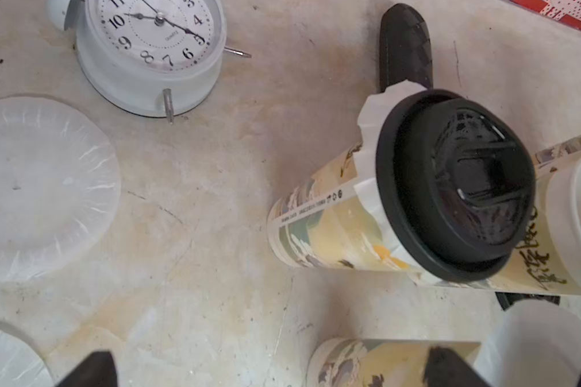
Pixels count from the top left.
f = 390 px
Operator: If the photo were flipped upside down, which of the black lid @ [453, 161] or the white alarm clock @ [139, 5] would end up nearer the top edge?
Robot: the black lid
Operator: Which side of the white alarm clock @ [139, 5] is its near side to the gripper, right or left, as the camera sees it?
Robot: right
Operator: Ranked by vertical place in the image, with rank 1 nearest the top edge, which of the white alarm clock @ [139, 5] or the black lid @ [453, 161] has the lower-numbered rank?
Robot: the white alarm clock
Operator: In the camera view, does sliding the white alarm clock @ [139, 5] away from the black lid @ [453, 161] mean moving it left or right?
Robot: left
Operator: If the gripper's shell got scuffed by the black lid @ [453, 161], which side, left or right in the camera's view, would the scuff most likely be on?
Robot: right
